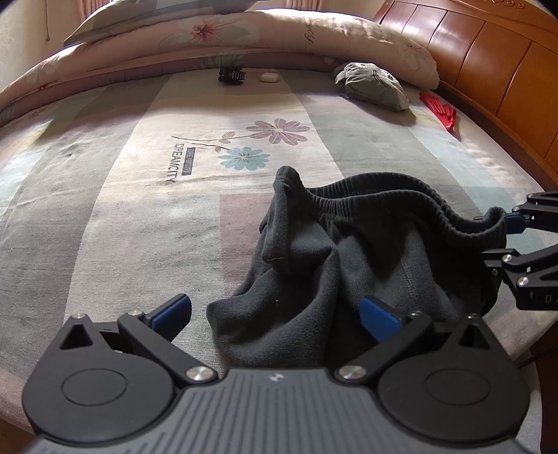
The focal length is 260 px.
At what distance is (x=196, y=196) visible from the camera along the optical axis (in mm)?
311

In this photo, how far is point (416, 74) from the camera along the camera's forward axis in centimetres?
74.2

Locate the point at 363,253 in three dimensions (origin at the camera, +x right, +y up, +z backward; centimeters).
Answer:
(6.3, -1.3, -18.1)

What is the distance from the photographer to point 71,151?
0.377 meters

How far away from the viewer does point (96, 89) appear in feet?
2.043

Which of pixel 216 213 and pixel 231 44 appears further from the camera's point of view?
pixel 231 44

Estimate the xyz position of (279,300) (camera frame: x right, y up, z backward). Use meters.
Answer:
(0.002, -0.045, -0.177)

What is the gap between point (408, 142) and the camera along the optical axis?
46.7cm

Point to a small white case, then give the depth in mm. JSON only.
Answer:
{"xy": [269, 78], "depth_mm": 633}

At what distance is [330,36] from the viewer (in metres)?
0.644

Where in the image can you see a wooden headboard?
(488, 51)

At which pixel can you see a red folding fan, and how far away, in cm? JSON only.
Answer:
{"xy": [438, 110], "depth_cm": 63.4}

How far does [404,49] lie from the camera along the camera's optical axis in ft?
2.329

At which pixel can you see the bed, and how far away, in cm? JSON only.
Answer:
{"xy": [139, 195], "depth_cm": 30.3}

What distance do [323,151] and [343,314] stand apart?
12.20 inches

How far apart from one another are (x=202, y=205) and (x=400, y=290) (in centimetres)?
23.5

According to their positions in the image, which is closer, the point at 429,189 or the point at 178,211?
the point at 429,189

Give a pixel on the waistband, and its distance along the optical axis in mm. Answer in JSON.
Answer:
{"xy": [390, 199], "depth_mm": 180}

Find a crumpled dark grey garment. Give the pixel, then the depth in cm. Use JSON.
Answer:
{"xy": [335, 265], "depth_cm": 16.2}

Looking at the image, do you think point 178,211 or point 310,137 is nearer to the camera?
point 178,211

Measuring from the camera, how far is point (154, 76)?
674mm

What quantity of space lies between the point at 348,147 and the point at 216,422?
0.443 meters

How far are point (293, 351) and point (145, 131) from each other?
45.7 centimetres
